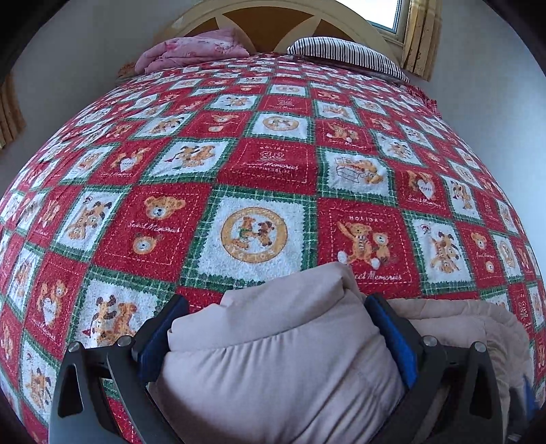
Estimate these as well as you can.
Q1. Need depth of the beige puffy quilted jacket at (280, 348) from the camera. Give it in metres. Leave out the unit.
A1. 0.065

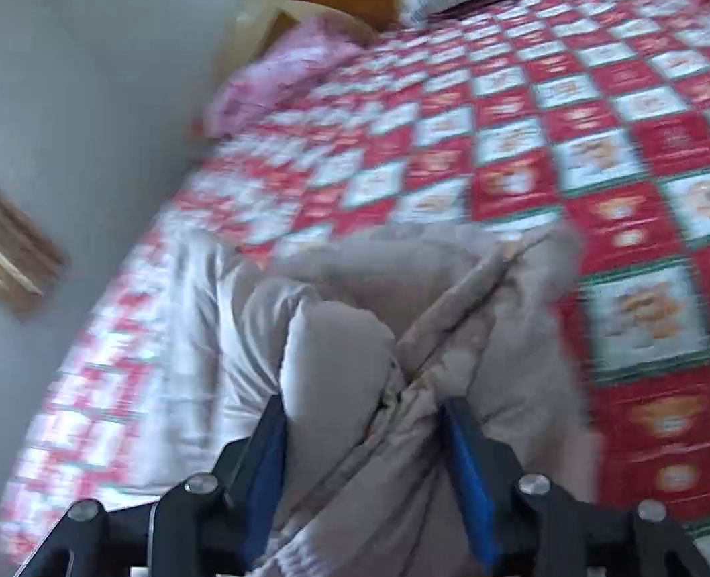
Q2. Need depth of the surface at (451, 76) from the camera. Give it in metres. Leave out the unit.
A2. 0.658

